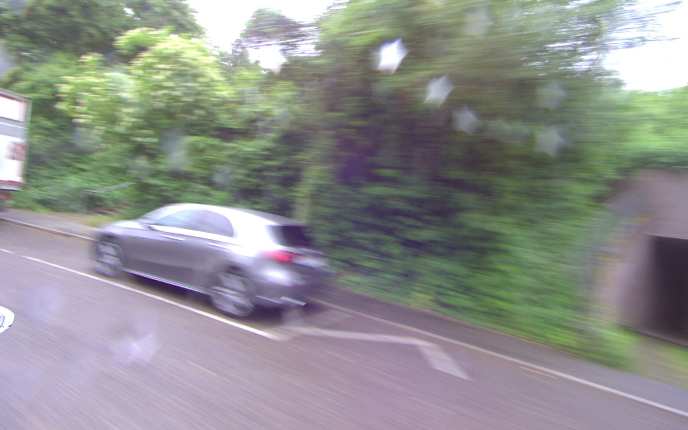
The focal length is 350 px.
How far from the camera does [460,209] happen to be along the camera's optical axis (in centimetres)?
760

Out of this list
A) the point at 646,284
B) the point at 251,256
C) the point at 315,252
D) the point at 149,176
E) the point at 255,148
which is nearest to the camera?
the point at 251,256

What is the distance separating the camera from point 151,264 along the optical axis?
5410 mm

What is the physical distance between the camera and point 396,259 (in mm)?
9148

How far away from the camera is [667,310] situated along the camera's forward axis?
1489 cm

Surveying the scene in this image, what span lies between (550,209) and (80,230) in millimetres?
12369

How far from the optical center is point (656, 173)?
42.5ft

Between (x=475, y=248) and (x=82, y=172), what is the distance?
15.7 meters

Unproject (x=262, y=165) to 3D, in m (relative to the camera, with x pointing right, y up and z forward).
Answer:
(-2.27, 1.57, 9.67)

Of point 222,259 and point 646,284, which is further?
point 646,284

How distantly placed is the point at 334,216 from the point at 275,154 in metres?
2.40

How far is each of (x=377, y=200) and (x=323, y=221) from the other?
1921 millimetres

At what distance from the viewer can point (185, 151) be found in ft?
34.8

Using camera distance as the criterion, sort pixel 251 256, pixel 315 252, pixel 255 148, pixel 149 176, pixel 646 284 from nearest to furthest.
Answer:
pixel 251 256, pixel 315 252, pixel 255 148, pixel 149 176, pixel 646 284

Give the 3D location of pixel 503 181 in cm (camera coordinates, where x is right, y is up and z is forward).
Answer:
(304, 81, 680)

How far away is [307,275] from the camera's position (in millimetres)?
5138

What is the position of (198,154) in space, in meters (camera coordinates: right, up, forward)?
(-4.43, 2.02, 10.63)

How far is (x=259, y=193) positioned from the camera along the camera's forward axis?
10.3 meters

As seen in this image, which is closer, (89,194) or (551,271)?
(551,271)

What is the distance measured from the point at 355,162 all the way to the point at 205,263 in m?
4.49

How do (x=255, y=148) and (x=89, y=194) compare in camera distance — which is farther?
(x=89, y=194)

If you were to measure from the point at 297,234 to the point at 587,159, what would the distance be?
7.28 metres

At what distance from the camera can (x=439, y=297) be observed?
720cm
